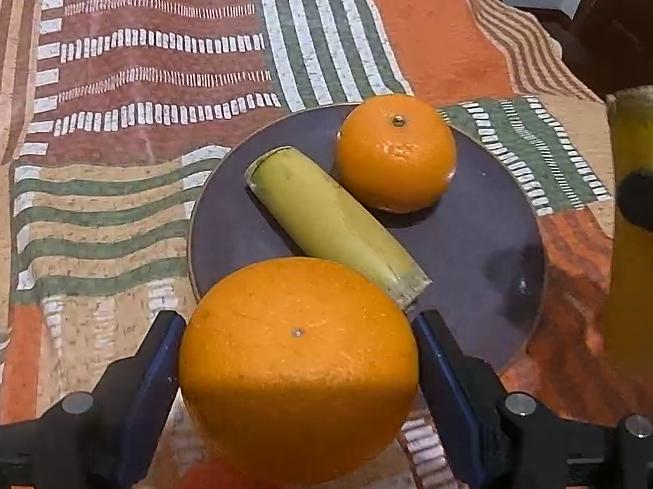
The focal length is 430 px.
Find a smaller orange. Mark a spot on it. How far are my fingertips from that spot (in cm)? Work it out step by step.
Where the fingertips would meet: pixel (301, 320), depth ≈ 13.1 cm
Smaller orange: pixel (395, 152), depth ≈ 21.0 cm
Ahead = object depth - fingertip depth = 21.0 - 13.1 = 7.9 cm
Right of the fingertips ≈ 4.7 cm
Down from the fingertips ≈ -6.2 cm
Straight-line distance = √(ahead² + right² + down²) = √(7.9² + 4.7² + (-6.2)²) = 11.1 cm
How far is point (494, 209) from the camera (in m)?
0.238
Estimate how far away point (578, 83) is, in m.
0.390
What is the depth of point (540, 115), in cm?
31.5
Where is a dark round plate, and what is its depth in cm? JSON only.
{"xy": [482, 246], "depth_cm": 22.8}
